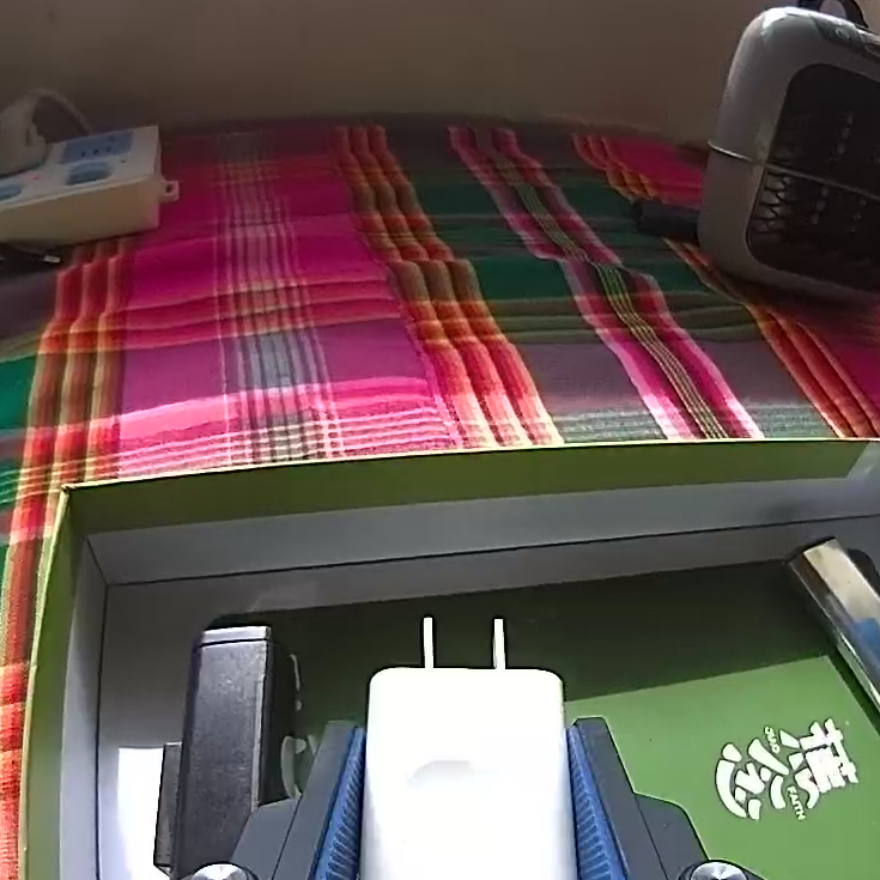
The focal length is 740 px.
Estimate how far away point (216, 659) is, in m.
0.128
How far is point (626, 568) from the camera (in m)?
0.186
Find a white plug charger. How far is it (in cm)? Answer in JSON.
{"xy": [465, 760], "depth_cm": 11.0}
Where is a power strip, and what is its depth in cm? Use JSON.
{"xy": [92, 187], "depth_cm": 25.1}
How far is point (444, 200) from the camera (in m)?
0.316
